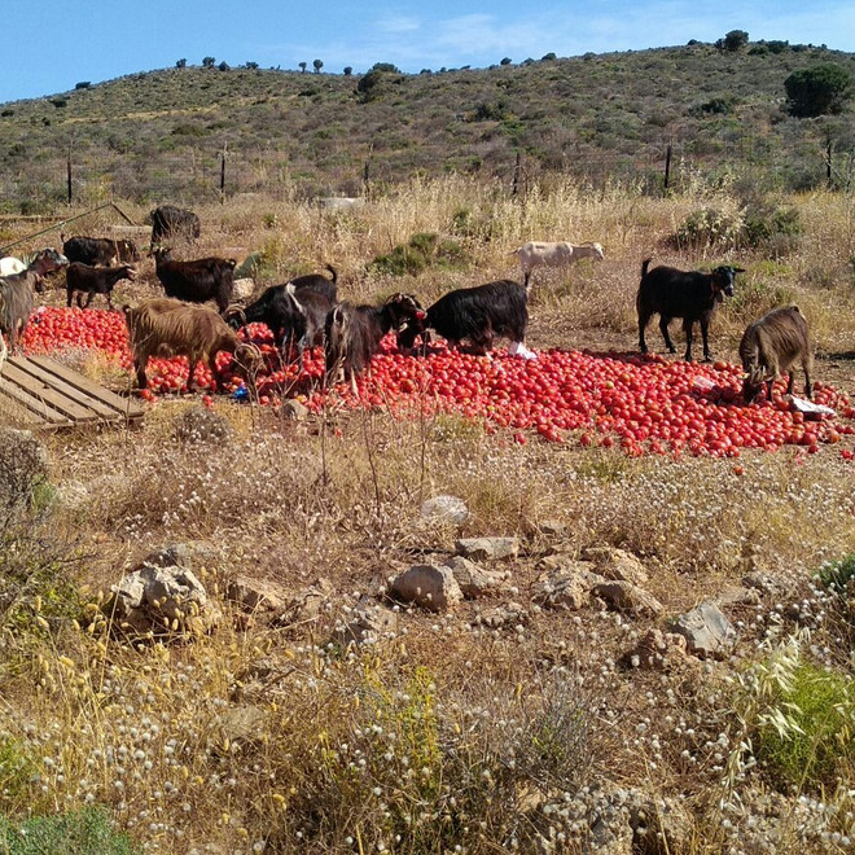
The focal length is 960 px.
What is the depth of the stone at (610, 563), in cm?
519.5
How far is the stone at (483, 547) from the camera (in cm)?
530.9
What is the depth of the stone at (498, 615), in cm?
445.3
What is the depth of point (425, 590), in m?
4.61
